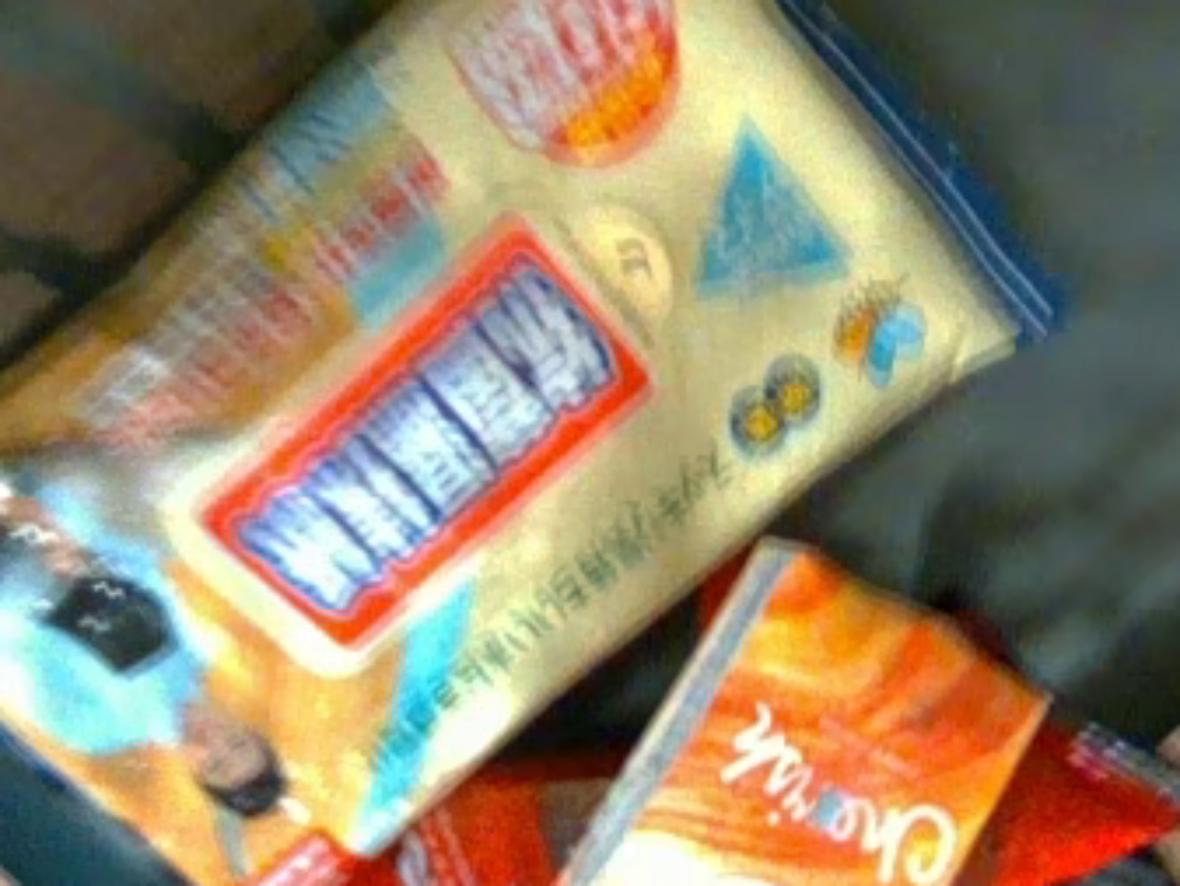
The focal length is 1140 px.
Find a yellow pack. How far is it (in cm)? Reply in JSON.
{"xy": [600, 257], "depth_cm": 21.5}
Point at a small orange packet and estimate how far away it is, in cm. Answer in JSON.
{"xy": [772, 859], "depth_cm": 18.1}
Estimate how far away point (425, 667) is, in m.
0.231
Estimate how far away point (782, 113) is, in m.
0.213
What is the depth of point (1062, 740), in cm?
21.1
